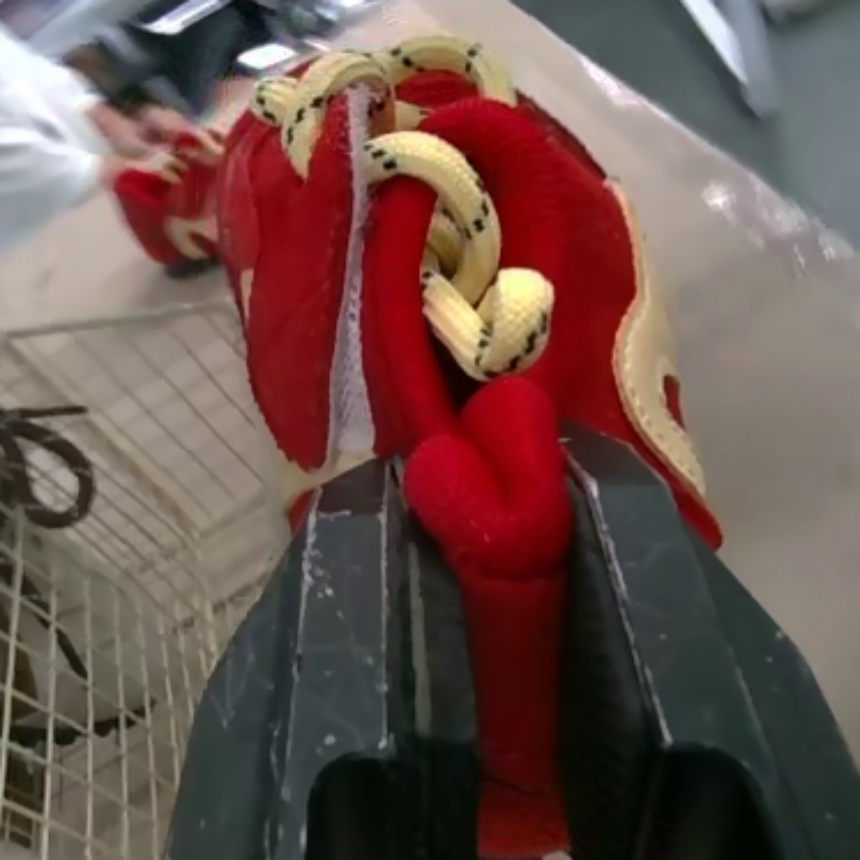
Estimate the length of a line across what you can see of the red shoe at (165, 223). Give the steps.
True span ≈ 6.5 cm
Opposite edges: (164, 265), (169, 150)
Span in pixels = √((169 - 164)² + (265 - 150)²) = 115 px
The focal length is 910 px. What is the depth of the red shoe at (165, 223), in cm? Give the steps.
Distance = focal length · true span / span in pixels = 910 · 6.5 / 115 = 51.4 cm
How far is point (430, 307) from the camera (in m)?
0.096
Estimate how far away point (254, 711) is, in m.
0.061
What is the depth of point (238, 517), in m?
0.341
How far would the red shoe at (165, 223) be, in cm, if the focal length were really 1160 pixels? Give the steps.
Distance = focal length · true span / span in pixels = 1160 · 6.5 / 115 = 65.6 cm
